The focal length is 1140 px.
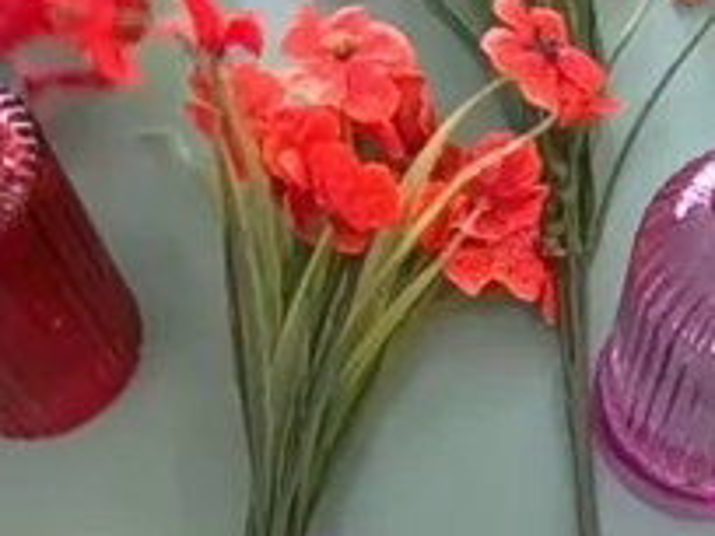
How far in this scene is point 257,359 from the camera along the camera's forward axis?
1.037 feet

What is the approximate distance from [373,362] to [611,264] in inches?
3.24

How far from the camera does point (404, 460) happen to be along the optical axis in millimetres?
319

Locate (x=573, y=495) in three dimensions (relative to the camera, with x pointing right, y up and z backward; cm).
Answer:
(6.0, -6.3, -30.9)

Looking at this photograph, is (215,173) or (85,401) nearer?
(85,401)

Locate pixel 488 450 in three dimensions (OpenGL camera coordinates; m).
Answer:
(0.038, -0.051, -0.318)

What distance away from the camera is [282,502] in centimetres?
30.1

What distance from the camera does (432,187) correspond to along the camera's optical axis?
319 mm

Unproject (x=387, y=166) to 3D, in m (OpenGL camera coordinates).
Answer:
(0.010, 0.028, -0.326)

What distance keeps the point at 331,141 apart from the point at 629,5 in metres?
0.136

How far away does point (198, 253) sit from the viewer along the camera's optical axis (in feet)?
1.181

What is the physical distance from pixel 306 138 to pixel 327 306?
0.046m

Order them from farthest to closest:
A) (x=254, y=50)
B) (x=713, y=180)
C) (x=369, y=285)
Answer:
1. (x=254, y=50)
2. (x=369, y=285)
3. (x=713, y=180)

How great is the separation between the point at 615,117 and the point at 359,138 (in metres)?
0.095

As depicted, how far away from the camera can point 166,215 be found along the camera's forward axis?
1.208ft

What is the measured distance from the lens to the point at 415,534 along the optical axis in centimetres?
30.8

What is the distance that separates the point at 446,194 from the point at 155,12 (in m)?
0.143

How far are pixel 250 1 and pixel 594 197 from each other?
0.460 ft

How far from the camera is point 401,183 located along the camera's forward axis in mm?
323

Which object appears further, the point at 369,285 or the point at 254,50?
the point at 254,50

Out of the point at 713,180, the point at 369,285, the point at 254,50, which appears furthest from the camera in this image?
the point at 254,50

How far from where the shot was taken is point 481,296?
0.344 meters

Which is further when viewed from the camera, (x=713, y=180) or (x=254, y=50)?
(x=254, y=50)
